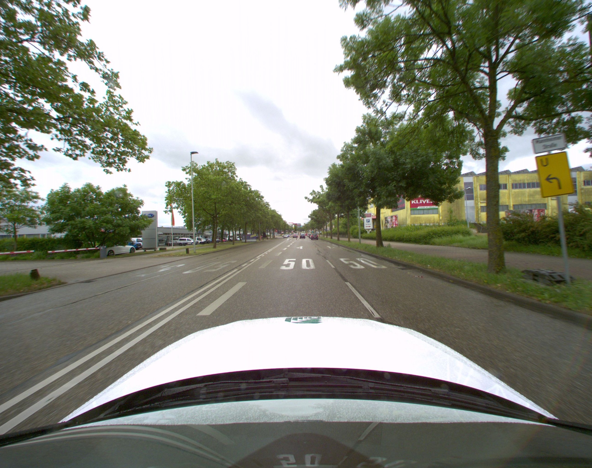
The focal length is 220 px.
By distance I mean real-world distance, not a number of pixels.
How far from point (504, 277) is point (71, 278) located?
1630cm

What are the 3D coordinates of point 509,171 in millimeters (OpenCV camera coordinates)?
(44498, -12874, 47069)

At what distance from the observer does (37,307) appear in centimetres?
570

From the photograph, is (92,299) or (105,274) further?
(105,274)

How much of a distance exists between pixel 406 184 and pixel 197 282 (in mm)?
14505

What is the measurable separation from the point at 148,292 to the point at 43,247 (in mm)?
23521

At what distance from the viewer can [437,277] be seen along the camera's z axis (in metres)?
7.43

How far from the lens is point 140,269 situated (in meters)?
13.1

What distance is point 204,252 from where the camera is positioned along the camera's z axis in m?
22.8

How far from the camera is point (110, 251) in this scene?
22.7 m

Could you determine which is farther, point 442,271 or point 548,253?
point 548,253

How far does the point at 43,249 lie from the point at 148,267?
633 inches

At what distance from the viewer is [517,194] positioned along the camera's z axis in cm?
4528

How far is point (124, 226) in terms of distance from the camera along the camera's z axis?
20.0m

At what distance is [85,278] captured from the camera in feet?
33.5

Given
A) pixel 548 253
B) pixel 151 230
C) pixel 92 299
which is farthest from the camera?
pixel 151 230

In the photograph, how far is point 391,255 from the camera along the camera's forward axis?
496 inches

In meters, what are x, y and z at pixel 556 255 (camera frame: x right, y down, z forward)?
(11.18, 0.98, 9.66)

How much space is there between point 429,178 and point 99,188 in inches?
1052

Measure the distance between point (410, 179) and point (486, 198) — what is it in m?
9.46

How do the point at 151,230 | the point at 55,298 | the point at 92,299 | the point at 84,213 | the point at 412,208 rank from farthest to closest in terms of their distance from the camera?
the point at 412,208, the point at 151,230, the point at 84,213, the point at 55,298, the point at 92,299

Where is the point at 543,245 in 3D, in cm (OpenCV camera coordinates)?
(1196, 63, 1089)

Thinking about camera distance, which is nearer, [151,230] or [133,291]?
[133,291]
